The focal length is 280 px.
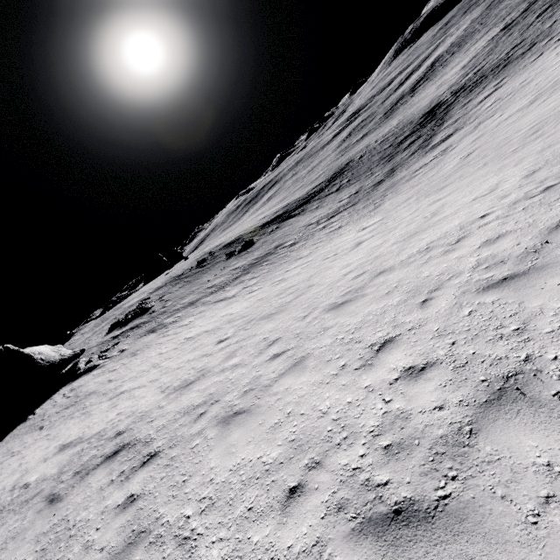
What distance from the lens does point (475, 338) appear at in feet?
13.3

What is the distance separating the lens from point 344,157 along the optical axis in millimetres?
50156

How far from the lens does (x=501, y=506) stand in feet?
7.57

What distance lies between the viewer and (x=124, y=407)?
11.0 m

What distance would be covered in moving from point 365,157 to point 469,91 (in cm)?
1292

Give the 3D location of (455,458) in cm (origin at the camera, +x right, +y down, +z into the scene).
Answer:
(176, 180, 282)

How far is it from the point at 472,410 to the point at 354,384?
1.81 metres

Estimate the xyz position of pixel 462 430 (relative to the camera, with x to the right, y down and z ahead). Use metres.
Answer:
(1.96, 1.63, 3.02)

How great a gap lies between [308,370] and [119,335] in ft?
85.6

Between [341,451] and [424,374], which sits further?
[424,374]

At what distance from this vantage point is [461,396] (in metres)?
3.37

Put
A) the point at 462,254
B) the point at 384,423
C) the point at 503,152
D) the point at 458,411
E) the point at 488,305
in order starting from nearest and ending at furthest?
the point at 458,411 < the point at 384,423 < the point at 488,305 < the point at 462,254 < the point at 503,152

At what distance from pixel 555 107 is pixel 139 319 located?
3392cm

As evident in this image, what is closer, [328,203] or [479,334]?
[479,334]

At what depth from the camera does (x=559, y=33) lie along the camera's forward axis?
23281 millimetres

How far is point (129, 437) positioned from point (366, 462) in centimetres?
781

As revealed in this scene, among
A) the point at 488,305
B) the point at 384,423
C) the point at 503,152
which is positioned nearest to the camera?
the point at 384,423

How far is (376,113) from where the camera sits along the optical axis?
212 ft

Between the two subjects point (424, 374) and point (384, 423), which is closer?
point (384, 423)

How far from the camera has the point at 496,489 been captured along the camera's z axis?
2422 millimetres

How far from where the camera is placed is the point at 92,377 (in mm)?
18344

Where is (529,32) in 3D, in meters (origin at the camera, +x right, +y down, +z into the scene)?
(25.83, -25.56, 28.95)

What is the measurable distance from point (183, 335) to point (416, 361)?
608 inches
